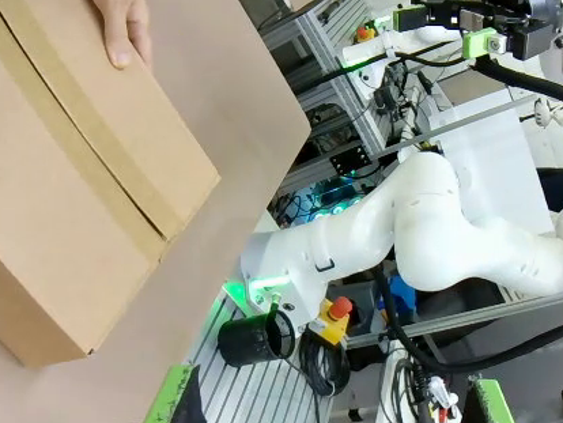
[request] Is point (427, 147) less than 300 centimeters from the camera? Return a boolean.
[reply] True
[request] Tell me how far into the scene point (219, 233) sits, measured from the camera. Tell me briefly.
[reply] The camera sees point (219, 233) at a depth of 64.7 centimeters.
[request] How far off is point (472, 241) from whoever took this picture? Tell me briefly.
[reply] Point (472, 241) sits 68.3 centimeters from the camera.
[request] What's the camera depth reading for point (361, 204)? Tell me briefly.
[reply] Measured from the camera, point (361, 204) is 81.2 centimeters away.
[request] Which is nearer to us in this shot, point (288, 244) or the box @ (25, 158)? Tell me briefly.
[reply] Of the box @ (25, 158) and point (288, 244), the one nearer the lens is the box @ (25, 158).
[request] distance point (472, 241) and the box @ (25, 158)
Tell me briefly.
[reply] The 3D distance between point (472, 241) and the box @ (25, 158) comes to 59.3 centimeters.
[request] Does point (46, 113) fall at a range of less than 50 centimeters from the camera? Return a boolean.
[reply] True
